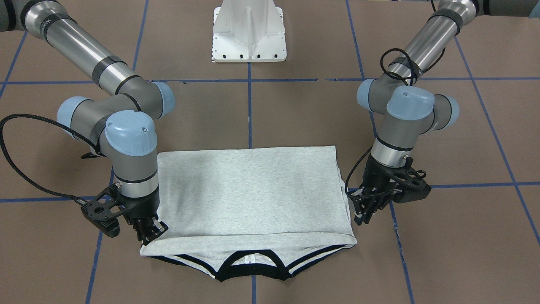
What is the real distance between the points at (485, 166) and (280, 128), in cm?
64.6
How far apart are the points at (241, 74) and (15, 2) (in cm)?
59.2
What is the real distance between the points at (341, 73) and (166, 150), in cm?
64.5
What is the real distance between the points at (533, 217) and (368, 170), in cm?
61.1
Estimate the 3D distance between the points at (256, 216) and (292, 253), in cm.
13.6
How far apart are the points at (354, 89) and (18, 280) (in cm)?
109.2
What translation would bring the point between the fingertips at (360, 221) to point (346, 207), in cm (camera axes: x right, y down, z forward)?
-1.3, -2.0, 9.1
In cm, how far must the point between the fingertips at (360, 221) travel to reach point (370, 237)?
11.2
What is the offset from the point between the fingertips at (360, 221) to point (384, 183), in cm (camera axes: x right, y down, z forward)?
1.8, -10.5, -10.3
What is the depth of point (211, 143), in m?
0.893
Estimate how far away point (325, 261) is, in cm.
76.1
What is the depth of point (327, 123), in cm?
95.0
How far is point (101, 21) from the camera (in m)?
1.078
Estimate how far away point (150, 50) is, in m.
1.026
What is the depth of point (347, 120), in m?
0.955
